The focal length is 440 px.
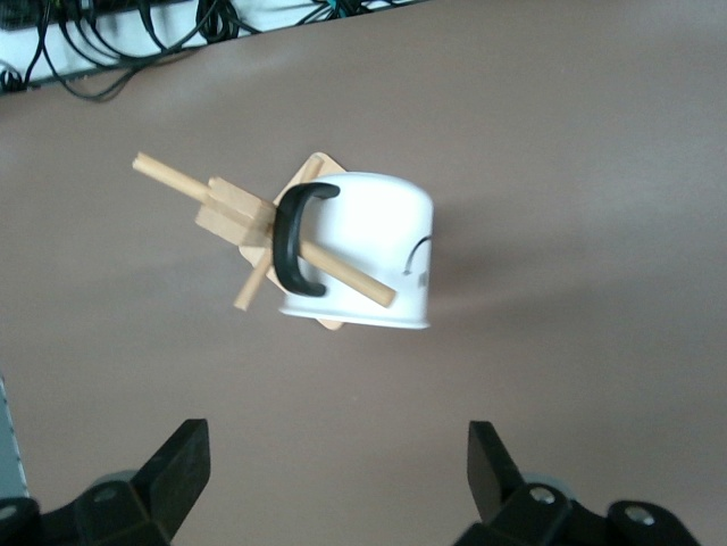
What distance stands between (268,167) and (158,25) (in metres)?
0.233

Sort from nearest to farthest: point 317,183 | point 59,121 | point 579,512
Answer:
point 579,512
point 317,183
point 59,121

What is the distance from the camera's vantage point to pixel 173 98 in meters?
0.553

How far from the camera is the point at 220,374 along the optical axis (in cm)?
56.4

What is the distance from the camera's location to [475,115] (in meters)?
0.532

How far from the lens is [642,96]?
1.707 feet

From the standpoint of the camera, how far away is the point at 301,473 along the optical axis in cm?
56.3

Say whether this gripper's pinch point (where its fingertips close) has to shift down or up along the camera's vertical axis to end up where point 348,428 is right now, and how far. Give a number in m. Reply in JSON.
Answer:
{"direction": "down", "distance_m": 0.128}

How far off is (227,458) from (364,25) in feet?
1.876

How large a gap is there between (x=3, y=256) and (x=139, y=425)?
11.25 inches

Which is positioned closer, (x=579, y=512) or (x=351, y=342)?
(x=579, y=512)

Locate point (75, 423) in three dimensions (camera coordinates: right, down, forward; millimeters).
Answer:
(-387, 193, 578)

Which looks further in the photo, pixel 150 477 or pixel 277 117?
pixel 277 117

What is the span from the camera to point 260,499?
567 millimetres

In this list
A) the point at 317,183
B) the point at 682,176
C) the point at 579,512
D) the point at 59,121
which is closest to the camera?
the point at 579,512

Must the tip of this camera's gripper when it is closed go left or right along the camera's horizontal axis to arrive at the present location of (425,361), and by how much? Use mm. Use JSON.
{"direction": "right", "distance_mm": 83}

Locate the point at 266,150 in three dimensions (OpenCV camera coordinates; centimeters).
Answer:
(-12.6, -15.8, 54.8)

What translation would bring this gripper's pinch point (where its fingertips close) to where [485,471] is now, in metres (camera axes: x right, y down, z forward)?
(0.045, -0.006, -0.037)

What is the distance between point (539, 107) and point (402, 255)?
1.234 feet

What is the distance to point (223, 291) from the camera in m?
0.559

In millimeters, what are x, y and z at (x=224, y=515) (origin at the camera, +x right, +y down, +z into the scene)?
(-187, 311, 571)

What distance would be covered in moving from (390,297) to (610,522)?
13.2 centimetres

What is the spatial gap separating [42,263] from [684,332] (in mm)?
816

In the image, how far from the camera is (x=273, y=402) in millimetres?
561

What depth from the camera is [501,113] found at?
0.530m

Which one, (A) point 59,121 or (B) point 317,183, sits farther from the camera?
(A) point 59,121

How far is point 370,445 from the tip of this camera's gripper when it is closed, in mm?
420
